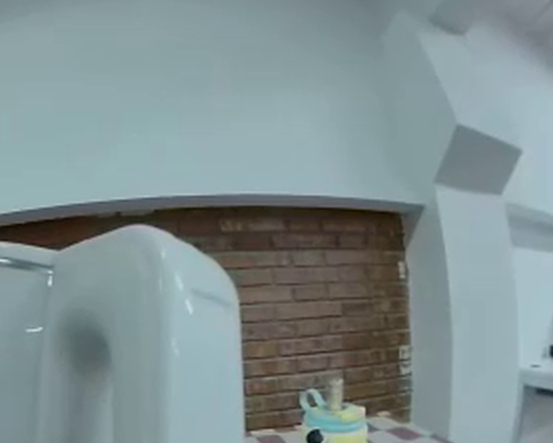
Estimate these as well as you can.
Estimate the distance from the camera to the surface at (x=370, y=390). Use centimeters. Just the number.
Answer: 98.0
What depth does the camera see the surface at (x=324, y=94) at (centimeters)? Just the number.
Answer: 112.5
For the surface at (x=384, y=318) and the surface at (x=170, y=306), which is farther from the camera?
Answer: surface at (x=384, y=318)
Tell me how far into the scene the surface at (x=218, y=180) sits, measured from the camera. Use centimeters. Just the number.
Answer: 88.3
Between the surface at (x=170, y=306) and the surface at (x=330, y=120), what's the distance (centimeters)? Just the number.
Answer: 110.2
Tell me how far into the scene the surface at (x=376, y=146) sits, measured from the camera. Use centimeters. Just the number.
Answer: 112.3
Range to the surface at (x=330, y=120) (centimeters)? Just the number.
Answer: 109.1
